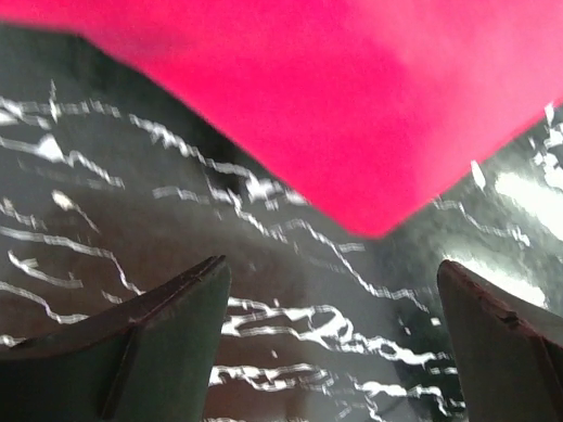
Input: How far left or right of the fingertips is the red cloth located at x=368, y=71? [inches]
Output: right 0.4
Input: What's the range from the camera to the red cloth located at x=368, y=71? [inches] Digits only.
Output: 4.3
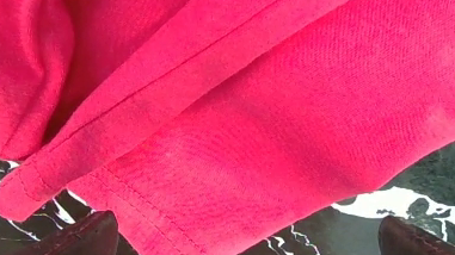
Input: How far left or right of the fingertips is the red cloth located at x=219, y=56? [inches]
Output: left 0.3
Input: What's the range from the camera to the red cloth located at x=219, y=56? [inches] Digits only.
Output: 5.0
